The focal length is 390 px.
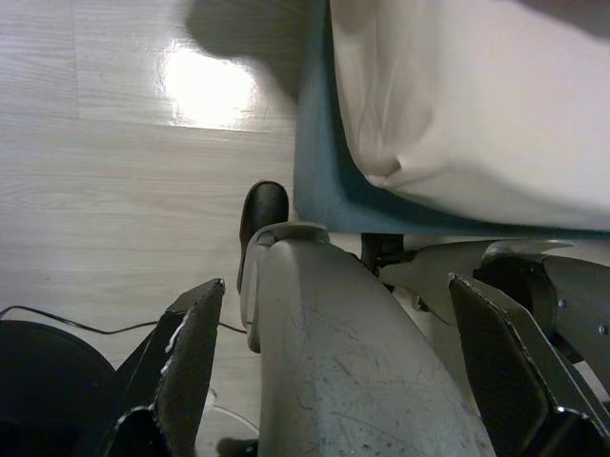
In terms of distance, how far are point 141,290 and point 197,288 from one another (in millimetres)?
568

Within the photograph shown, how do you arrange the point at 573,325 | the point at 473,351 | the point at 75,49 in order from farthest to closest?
the point at 75,49, the point at 573,325, the point at 473,351

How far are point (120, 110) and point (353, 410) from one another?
1.875 feet

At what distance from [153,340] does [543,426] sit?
0.254 feet

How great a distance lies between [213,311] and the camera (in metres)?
0.107

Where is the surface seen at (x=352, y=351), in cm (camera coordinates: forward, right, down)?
(13.7, 1.6, 4.4)

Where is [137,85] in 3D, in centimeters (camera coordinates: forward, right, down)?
(55.2, -24.3, -20.4)

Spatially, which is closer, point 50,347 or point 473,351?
point 473,351

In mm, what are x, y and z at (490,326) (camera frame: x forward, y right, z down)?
(92, 44, 23)

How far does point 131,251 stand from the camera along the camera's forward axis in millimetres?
595

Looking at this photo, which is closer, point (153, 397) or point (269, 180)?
point (153, 397)

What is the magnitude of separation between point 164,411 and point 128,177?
565mm

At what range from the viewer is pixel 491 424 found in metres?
0.086

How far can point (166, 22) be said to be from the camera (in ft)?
1.788

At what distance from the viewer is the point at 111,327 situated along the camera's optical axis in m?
0.619

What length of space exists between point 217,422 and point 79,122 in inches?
21.03

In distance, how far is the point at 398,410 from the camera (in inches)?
4.51

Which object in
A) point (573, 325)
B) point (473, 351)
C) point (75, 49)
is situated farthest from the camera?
point (75, 49)

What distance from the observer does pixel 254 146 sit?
60.0 centimetres

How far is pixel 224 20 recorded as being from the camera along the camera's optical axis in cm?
55.5

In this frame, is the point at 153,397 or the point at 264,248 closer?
the point at 153,397

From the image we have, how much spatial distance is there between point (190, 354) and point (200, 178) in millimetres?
536

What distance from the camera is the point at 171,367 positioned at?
77 millimetres
